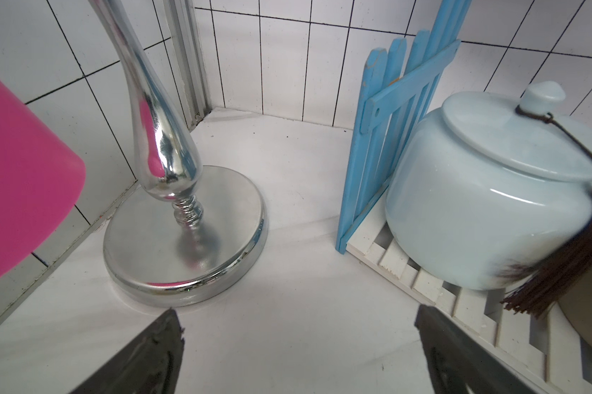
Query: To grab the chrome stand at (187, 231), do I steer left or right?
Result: The chrome stand is positioned to the gripper's left.
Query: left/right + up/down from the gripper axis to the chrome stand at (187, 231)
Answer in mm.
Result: To line the gripper up with the chrome stand at (187, 231) in its own frame, it should move 98 mm to the left and 49 mm down.
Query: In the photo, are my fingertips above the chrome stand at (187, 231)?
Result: No.
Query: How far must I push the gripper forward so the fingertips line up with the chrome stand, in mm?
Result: The forward distance from the fingertips along the tool axis to the chrome stand is 113 mm.
